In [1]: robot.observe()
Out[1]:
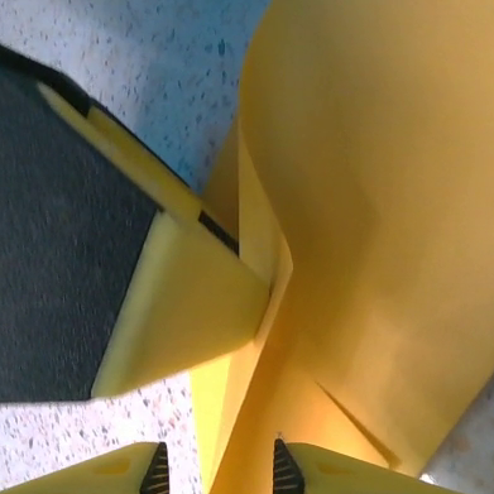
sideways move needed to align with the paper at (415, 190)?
Right 0.041 m.
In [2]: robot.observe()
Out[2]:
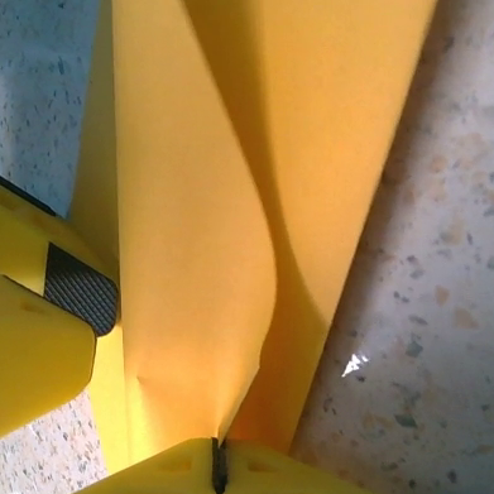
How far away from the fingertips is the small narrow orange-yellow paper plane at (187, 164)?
0.056 m.
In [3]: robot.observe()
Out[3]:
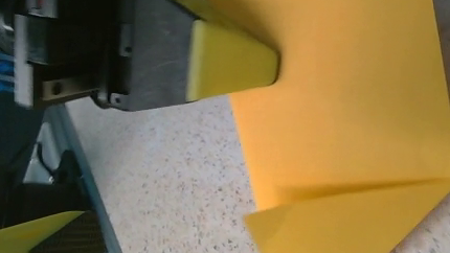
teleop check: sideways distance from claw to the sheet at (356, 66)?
Right 0.027 m.
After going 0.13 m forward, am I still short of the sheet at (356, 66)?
No.
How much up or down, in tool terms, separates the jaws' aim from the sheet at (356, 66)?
Up 0.004 m.
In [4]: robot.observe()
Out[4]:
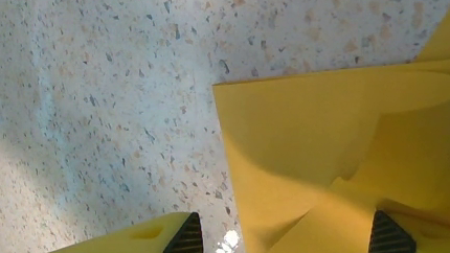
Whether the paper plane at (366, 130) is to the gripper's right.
Yes.
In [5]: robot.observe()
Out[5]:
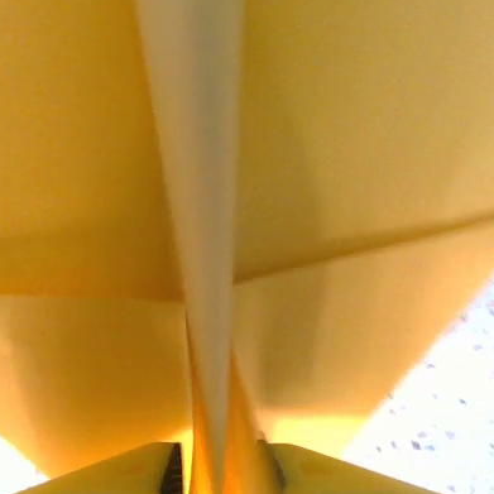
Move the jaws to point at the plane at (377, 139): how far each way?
Right 0.027 m and up 0.056 m.
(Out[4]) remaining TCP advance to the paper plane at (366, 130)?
0.005 m.
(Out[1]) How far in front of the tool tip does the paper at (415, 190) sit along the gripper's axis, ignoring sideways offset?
0.035 m.
